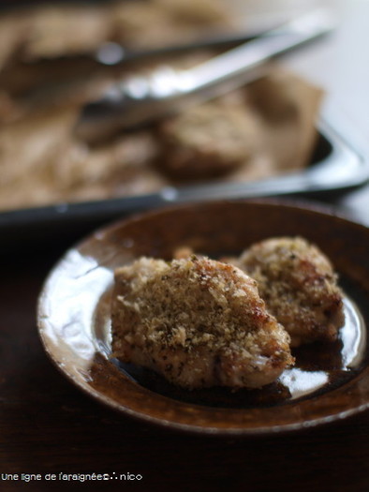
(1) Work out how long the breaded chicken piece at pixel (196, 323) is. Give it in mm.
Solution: Estimated 78 millimeters.
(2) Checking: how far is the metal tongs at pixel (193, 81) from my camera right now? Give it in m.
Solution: Roughly 0.672 meters.
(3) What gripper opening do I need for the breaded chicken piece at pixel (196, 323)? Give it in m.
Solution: roughly 0.053 meters
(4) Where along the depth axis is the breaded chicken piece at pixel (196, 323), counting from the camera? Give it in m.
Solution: Looks like 0.394 meters.
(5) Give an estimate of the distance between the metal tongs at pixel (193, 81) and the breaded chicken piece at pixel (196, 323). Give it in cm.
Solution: I'd say 31.4 centimeters.
